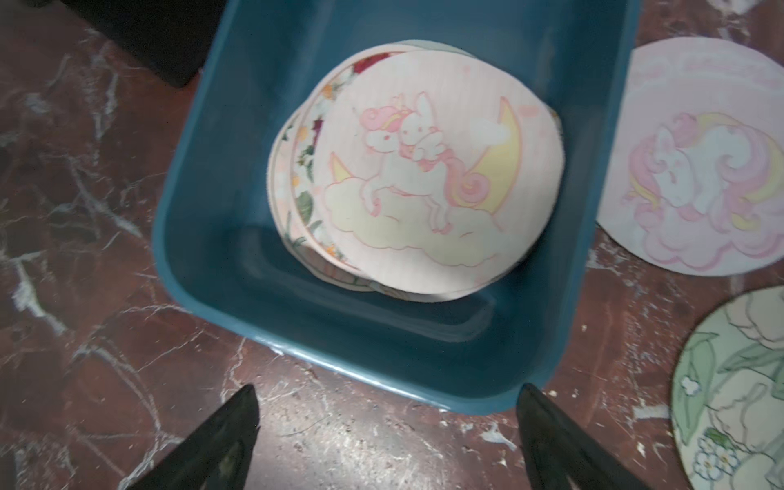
Looking at the image, is the pink unicorn coaster at [692, 199] situated on the gripper's left or right?
Answer: Right.
How far forward must the end effector still travel before its fingertips draw level with the pink unicorn coaster at [692, 199]? No need to be exact.
Answer: 14 centimetres.
Please tell me how far I should go up or down in the gripper's frame to center on the pink unicorn coaster at [692, 199]. No need to be exact.
Answer: 2 centimetres up.
